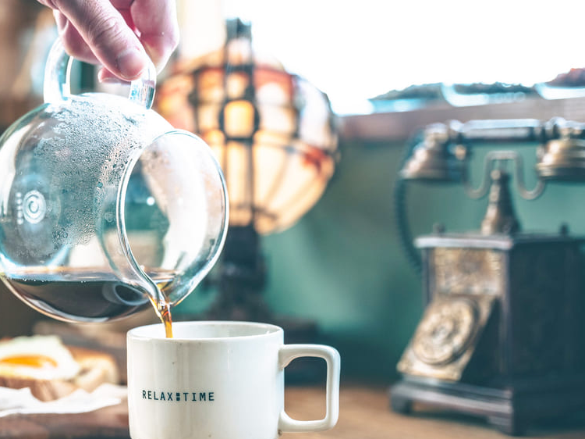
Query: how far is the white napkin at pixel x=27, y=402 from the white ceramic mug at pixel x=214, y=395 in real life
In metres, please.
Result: They're about 0.208 m apart.
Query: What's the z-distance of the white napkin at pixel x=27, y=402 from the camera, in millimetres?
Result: I'd say 951 mm.
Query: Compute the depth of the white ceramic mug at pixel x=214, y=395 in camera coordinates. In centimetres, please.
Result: 77.4 cm.
